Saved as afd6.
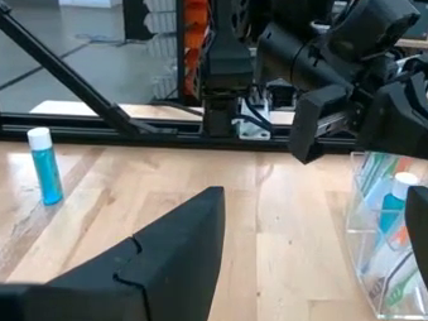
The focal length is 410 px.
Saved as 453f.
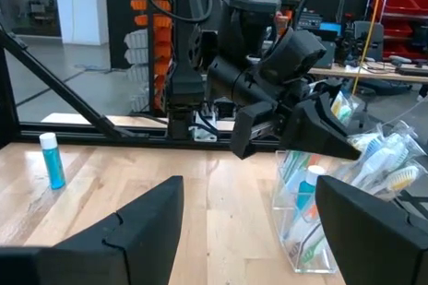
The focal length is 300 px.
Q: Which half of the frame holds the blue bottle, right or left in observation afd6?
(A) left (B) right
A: A
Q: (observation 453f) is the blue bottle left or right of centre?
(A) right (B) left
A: B
